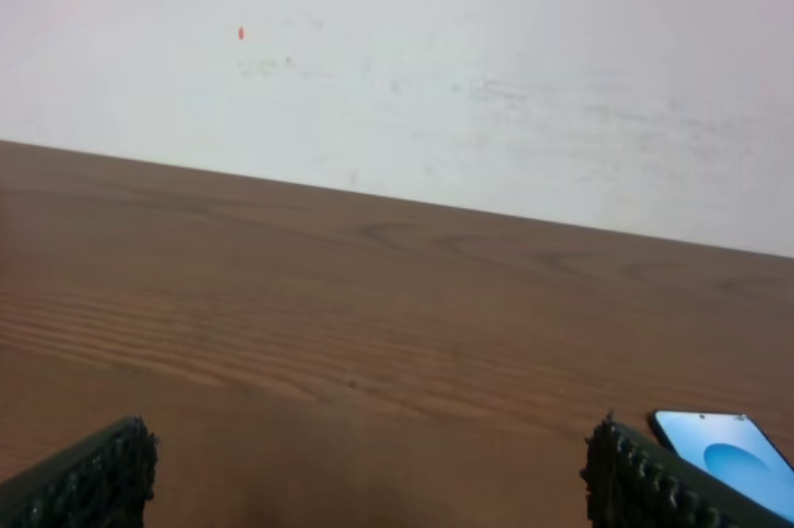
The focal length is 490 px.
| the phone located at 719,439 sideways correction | right: 9 in |
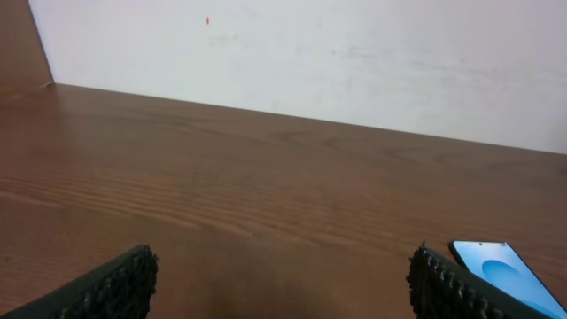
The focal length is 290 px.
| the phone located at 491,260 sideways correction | right: 9 in |
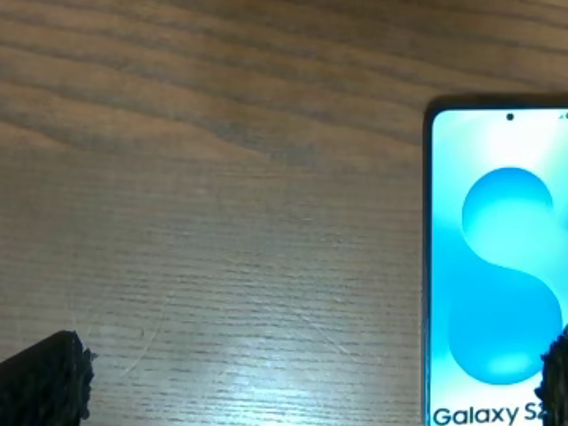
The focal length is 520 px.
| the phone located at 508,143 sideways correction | right: 3 in |
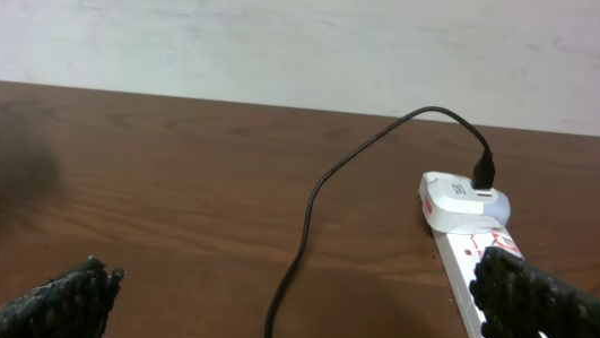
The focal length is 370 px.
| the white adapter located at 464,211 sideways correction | right: 6 in |
